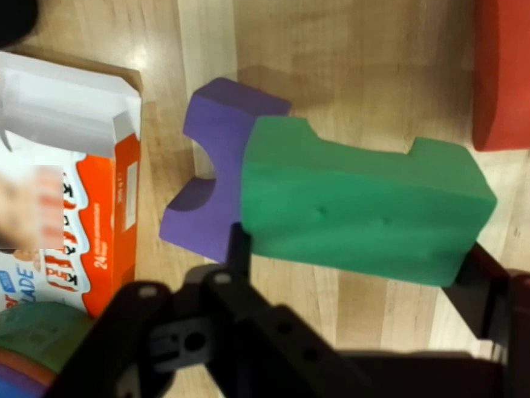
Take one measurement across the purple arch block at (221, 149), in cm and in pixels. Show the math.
Actual size ≈ 8.0 cm
Opposite edges: (181, 247), (247, 86)
Apparent size = √((247 − 181)² + (247 − 86)²) = 174 px
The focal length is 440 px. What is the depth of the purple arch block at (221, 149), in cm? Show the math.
Depth = focal length × actual size ÷ apparent size = 440 × 8.0 ÷ 174 = 20.2 cm
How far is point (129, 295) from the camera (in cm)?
10.9
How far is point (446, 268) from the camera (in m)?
0.141
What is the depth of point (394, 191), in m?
0.130
